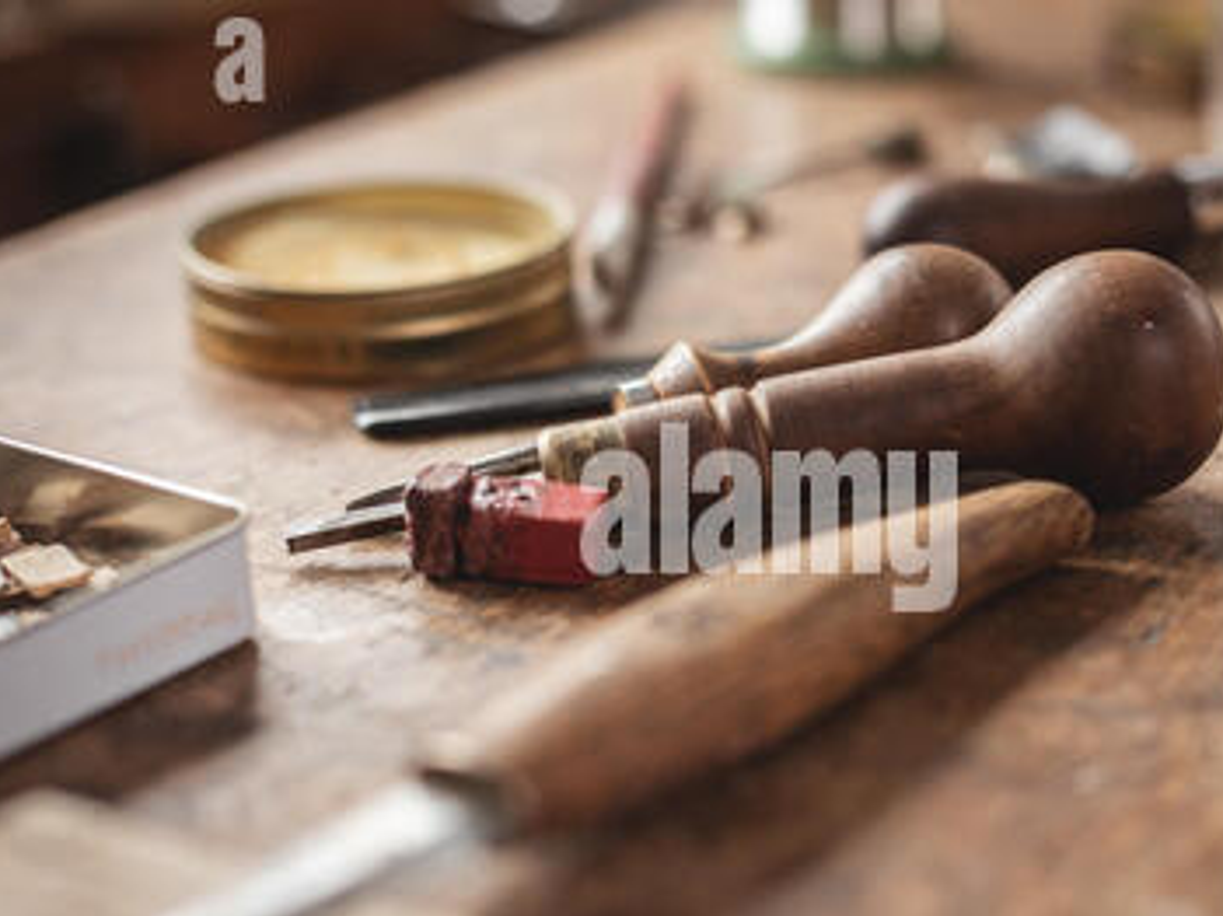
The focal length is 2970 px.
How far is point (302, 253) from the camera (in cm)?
66.7
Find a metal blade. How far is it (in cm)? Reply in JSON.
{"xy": [302, 882], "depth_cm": 40.2}
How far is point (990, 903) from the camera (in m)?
0.42
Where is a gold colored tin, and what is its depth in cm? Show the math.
Location: (382, 281)
Edge pixels: (190, 295), (571, 267)
Size in the image = sqrt((571 - 190)^2 + (295 - 267)^2) = 382 px
True size ≈ 8.3 cm
Depth = focal length * true size / size in the image = 2970 * 8.3 / 382 = 64.5 cm
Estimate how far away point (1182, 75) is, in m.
0.87
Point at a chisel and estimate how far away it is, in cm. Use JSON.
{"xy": [627, 714], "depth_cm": 43.2}
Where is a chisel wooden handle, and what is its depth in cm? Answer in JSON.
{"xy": [987, 393], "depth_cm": 51.2}
